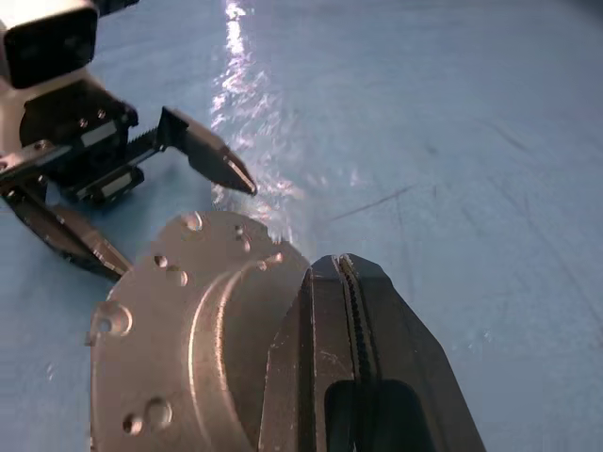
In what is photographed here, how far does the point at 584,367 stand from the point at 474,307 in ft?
0.168

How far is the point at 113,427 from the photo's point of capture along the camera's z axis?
0.076 m

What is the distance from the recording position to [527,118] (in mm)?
293

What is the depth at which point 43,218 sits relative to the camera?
165 mm

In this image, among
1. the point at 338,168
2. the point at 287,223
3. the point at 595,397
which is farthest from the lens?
the point at 338,168

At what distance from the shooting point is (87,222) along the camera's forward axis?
169mm

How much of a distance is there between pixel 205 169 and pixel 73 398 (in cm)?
12.8

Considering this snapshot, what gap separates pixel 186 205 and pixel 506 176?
0.213 metres

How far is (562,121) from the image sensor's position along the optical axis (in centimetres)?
28.9

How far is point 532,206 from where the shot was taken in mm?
231

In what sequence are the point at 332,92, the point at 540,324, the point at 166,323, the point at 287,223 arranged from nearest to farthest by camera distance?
1. the point at 166,323
2. the point at 540,324
3. the point at 287,223
4. the point at 332,92

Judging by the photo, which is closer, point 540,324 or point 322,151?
point 540,324

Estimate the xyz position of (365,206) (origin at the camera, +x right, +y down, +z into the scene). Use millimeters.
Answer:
(44, -12, 233)

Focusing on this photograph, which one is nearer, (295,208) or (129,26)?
(295,208)

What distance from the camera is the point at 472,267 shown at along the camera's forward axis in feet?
0.664

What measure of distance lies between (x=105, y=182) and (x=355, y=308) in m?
0.181

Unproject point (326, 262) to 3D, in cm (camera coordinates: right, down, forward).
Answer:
(0.8, 0.9, 9.3)

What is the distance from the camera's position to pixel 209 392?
0.087 m

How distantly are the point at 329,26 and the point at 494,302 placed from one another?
35.2 cm

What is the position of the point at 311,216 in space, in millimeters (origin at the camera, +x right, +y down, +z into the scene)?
(10, -6, 228)

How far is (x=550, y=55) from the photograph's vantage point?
1.182ft

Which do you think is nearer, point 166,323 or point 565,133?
point 166,323
